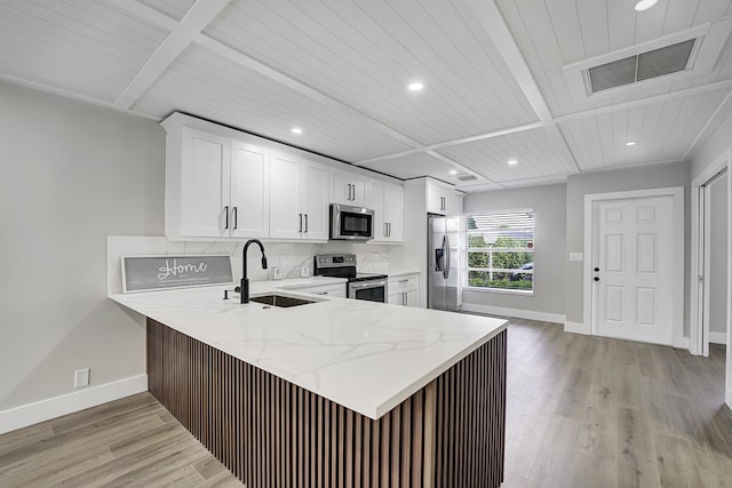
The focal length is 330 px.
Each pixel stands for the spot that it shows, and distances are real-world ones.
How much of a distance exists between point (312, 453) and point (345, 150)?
10.3ft

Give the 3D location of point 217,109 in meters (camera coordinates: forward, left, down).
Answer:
(2.65, 1.17, -1.07)

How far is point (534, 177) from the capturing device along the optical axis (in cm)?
514

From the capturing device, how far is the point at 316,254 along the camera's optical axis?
4273 millimetres

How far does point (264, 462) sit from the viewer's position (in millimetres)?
1486

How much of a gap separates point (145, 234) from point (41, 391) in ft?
4.24

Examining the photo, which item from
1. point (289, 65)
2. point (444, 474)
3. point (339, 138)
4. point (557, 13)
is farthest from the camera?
point (339, 138)

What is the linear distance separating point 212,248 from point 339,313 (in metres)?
1.98

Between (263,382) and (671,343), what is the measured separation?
209 inches

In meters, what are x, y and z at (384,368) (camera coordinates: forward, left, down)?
(1.01, -0.06, 0.38)

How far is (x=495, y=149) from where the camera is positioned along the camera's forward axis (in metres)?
3.64

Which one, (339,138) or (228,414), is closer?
(228,414)

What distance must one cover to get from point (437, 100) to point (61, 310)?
317 cm

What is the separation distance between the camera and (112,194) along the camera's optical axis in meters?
2.67

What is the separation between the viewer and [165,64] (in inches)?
78.7

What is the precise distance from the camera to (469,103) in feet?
8.28

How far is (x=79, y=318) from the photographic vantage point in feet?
8.30

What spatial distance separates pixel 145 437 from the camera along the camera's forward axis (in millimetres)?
2203

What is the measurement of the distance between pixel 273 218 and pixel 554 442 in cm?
293

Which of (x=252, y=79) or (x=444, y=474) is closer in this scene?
(x=444, y=474)

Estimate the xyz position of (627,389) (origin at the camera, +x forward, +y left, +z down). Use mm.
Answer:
(3014, -2354, 1308)

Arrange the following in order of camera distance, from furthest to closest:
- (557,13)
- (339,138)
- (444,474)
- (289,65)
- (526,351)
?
1. (526,351)
2. (339,138)
3. (289,65)
4. (557,13)
5. (444,474)

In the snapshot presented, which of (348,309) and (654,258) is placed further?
(654,258)
